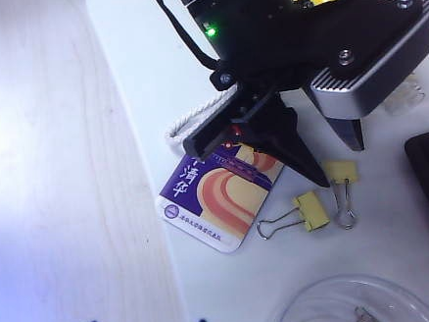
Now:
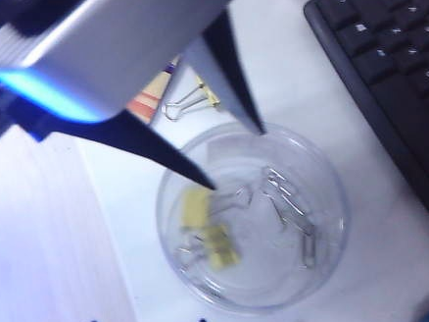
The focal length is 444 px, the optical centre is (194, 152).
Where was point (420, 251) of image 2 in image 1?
out of view
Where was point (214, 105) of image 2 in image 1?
[309, 231]
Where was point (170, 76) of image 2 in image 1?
[267, 193]
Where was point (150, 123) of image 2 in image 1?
[243, 238]
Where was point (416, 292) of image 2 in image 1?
out of view
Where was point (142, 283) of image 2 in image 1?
out of view
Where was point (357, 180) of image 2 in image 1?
out of view
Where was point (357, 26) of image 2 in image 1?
out of view
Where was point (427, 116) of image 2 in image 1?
out of view
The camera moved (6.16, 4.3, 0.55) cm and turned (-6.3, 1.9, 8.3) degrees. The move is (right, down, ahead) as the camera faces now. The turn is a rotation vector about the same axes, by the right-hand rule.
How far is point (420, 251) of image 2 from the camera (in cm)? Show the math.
In image 1: out of view, so can't triangulate
Estimated depth ≈ 27.8 cm
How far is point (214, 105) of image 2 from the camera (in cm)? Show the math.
In image 1: (309, 231)
Lens distortion: small
With the camera's turn undone = (309, 231) rotated by (6.3, -1.9, -8.3) degrees = (299, 165)
Parallax in x = 299 - 214 = 85 px
Pixels from centre = 299 - 194 = 105 px
Depth = (focal length * move right - pixels from centre * move ahead) / parallax = (444 * 6.16 - 105 * 0.55) / 85 = (2735.04 - 57.75) / 85 = 2677.29 / 85 = 31.5 cm
